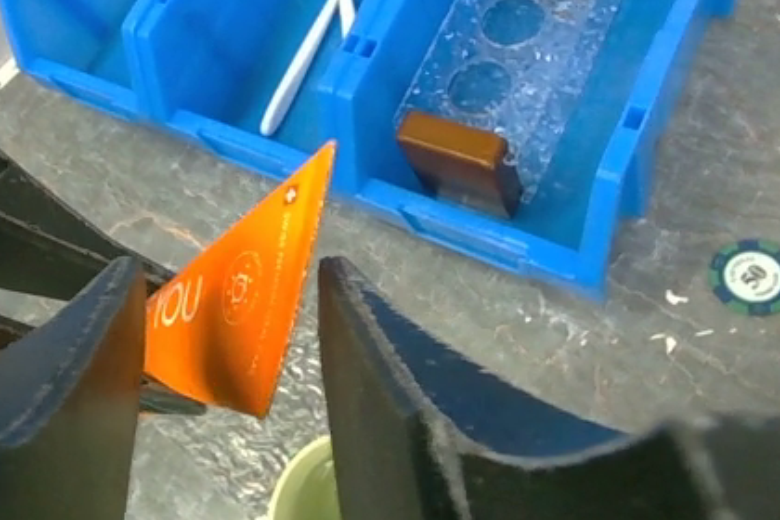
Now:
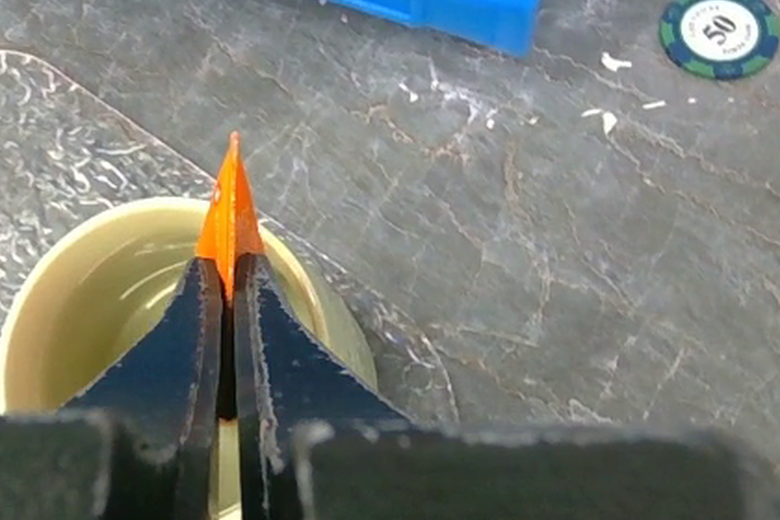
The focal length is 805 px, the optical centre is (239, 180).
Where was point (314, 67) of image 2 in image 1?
[456, 293]
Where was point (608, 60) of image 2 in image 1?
[670, 296]
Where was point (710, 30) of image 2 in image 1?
[746, 277]
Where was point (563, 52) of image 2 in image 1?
[637, 289]
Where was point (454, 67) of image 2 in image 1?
[556, 297]
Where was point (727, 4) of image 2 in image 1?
[760, 256]
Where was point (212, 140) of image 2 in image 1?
hidden
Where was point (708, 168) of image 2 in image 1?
[744, 383]
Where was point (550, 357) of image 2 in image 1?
hidden
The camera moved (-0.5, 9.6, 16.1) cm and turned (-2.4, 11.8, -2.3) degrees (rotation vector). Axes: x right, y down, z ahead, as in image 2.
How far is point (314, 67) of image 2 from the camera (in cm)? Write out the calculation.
In image 1: (456, 293)
Lens distortion: small
Without the rotation = (456, 293) rotated by (2.4, -11.8, 2.3) degrees = (281, 261)
Disparity in y = 261 - 67 = 194 px
Pixels from centre = 261 - 180 = 81 px
Depth = (focal length * move down - pixels from centre * move ahead) / disparity = (805 * 9.6 - 81 * 16.1) / 194 = (7728 - 1304.1) / 194 = 6423.9 / 194 = 33.1 cm
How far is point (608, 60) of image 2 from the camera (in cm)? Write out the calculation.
In image 1: (670, 296)
Lens distortion: small
Without the rotation = (670, 296) rotated by (2.4, -11.8, 2.3) degrees = (470, 266)
Disparity in y = 266 - 60 = 206 px
Pixels from centre = 266 - 180 = 86 px
Depth = (focal length * move down - pixels from centre * move ahead) / disparity = (805 * 9.6 - 86 * 16.1) / 206 = (7728 - 1384.6) / 206 = 6343.4 / 206 = 30.8 cm
